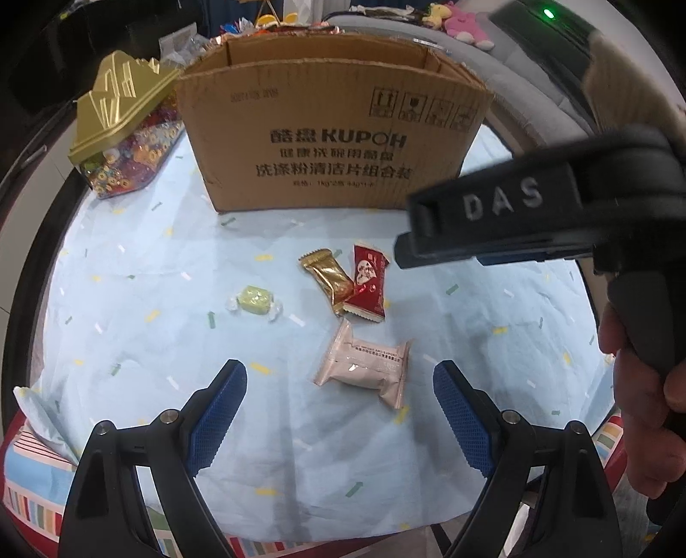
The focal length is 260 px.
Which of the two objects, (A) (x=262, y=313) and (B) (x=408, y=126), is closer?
(B) (x=408, y=126)

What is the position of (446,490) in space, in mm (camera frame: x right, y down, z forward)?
(83, 154, 149)

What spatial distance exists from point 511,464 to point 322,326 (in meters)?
0.167

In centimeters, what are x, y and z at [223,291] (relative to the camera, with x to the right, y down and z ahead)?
(-9.9, 0.0, 20.8)

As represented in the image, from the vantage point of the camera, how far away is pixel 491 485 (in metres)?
0.045

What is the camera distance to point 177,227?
233 mm

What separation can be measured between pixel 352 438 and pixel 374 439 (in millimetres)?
16

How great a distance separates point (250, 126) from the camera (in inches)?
6.16

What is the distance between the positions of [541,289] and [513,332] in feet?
0.257

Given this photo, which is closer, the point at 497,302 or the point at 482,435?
the point at 482,435

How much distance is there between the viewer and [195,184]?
260 millimetres

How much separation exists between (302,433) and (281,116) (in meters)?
0.225

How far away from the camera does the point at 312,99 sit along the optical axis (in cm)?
14.2

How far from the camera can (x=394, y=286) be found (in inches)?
8.76

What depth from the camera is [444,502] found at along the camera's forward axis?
14.4 cm

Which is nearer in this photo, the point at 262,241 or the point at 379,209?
the point at 262,241

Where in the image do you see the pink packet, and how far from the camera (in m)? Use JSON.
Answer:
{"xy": [363, 370], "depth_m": 0.165}

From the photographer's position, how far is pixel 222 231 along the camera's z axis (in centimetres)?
23.4
